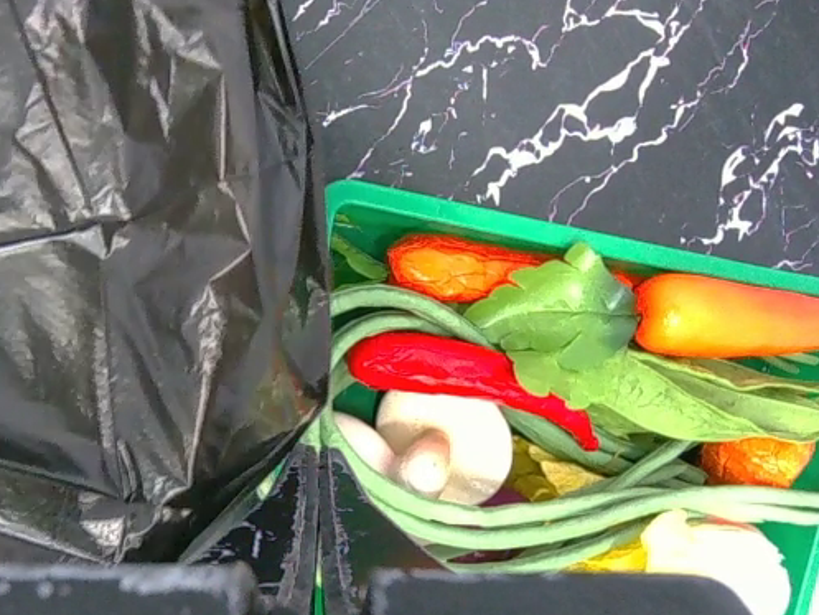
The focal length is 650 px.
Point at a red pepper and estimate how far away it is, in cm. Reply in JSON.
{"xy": [396, 360], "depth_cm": 32.9}
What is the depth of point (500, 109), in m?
0.38
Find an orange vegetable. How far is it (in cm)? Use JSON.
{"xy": [692, 315], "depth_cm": 34.2}
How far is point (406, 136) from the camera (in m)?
0.37
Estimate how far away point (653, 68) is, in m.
0.40
